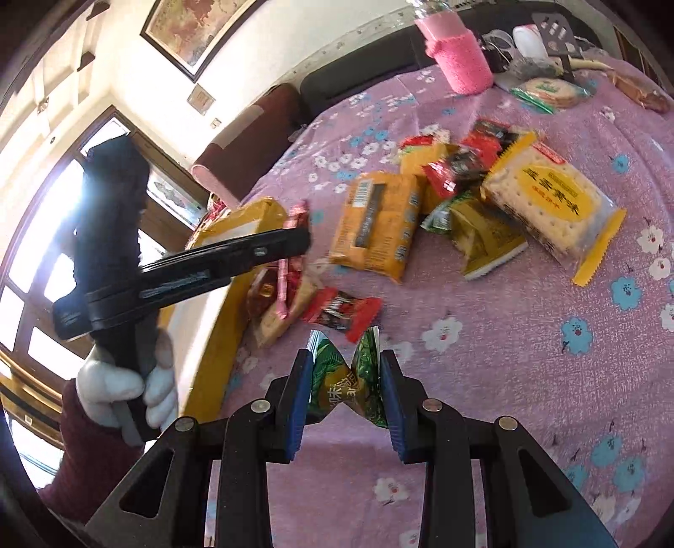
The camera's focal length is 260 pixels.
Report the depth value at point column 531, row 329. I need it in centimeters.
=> ~12 cm.
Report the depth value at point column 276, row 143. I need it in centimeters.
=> ~142 cm.
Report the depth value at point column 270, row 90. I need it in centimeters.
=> ~138 cm.
